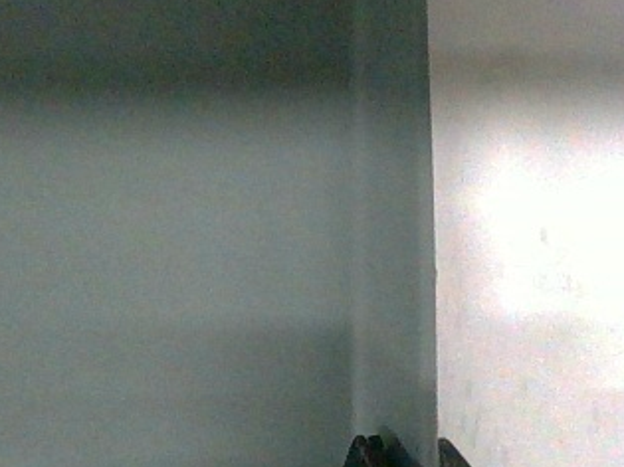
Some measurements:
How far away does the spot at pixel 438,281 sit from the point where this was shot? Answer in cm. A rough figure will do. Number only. 11
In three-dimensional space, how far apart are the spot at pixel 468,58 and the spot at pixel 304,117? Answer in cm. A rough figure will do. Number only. 3
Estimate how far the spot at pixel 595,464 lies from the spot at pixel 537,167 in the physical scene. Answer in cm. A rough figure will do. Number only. 4
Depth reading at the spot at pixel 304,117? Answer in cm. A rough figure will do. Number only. 12
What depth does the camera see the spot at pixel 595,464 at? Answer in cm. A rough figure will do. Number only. 11
